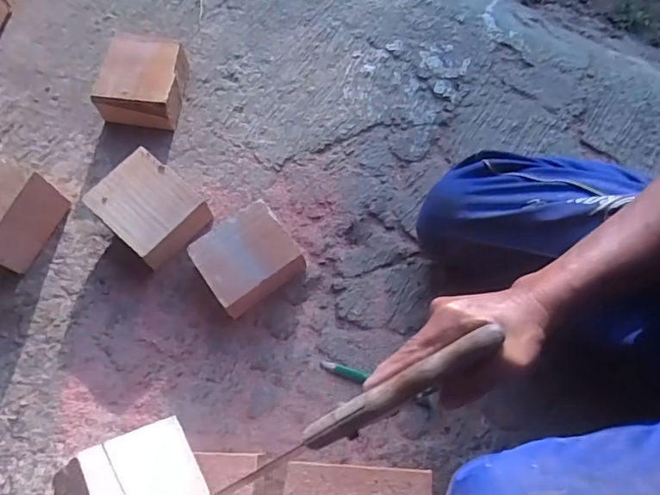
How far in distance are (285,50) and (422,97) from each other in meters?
0.232

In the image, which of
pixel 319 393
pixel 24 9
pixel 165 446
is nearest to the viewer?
pixel 165 446

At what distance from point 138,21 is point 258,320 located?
543 mm

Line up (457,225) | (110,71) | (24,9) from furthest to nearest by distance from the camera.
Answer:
1. (24,9)
2. (110,71)
3. (457,225)

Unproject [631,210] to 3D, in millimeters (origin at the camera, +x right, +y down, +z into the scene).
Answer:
(255, -31, 448)

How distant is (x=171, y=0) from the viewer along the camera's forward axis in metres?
0.893

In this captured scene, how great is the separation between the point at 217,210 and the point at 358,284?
0.729 feet

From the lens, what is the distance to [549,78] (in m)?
0.802

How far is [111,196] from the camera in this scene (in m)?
0.688

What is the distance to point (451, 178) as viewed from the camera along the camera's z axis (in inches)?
25.62

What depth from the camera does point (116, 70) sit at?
2.499 ft

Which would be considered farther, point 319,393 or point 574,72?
point 574,72

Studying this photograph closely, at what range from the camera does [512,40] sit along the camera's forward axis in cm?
83.8

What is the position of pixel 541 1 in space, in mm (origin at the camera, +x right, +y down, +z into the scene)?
(400, -465, 999)

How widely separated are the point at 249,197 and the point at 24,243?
295 mm

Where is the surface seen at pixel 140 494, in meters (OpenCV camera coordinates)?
(-0.172, 0.224, 0.479)

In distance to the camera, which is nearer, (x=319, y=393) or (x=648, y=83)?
(x=319, y=393)

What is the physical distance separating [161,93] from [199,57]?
0.132 metres

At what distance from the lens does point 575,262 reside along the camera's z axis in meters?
0.433

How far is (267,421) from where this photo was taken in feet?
2.128

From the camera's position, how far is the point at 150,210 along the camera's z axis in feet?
2.228

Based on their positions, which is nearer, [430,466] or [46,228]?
[430,466]

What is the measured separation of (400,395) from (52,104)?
28.37 inches
